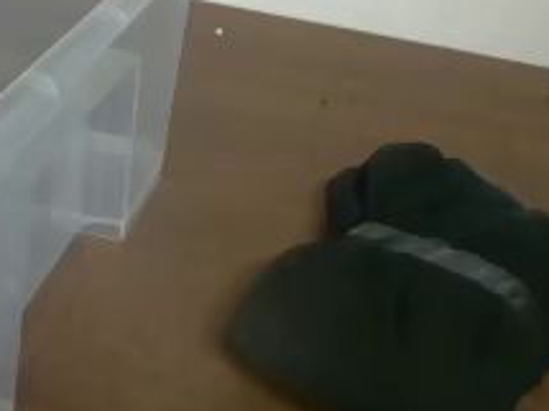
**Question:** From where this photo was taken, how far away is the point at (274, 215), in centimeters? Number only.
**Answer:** 41.8

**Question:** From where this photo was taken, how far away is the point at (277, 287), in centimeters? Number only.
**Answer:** 32.9

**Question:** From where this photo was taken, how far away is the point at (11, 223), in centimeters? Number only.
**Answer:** 25.5

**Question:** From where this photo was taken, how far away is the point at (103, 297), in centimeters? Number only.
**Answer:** 35.7

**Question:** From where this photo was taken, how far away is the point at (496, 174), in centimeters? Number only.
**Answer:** 47.8

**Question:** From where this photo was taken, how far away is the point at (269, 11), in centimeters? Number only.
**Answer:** 63.2

